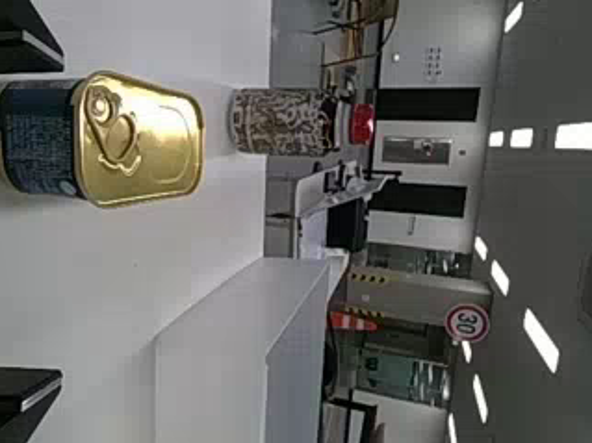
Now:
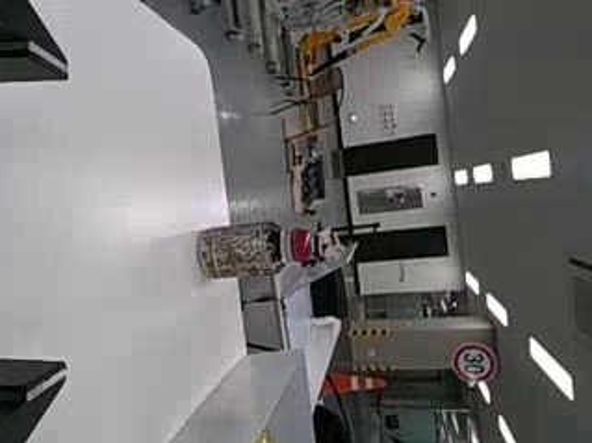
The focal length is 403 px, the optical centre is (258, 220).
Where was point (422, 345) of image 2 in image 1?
[417, 299]
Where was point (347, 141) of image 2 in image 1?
[385, 82]
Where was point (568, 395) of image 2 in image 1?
[551, 368]
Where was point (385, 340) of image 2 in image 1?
[381, 287]
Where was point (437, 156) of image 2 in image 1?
[475, 113]
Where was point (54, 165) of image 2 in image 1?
out of view
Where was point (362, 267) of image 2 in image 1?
[373, 215]
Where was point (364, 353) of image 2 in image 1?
[359, 296]
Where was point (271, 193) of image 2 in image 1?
hidden
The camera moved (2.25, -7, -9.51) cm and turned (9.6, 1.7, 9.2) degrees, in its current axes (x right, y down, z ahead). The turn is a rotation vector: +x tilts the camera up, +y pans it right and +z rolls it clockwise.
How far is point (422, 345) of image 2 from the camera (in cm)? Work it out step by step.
Same point in image 1: (417, 299)
Lens distortion: small
With the camera's turn undone = (417, 299) rotated by (-9.6, -1.7, -9.2) degrees = (426, 343)
Disparity in x = 426 - 422 = 4 px, too small to triangulate
Depth ≈ 637.4 cm
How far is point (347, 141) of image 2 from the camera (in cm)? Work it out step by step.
Same point in image 1: (385, 82)
Lens distortion: small
With the camera's turn undone = (385, 82) rotated by (-9.6, -1.7, -9.2) degrees = (350, 138)
Disparity in x = 350 - 347 = 3 px, too small to triangulate
Depth ≈ 814.2 cm
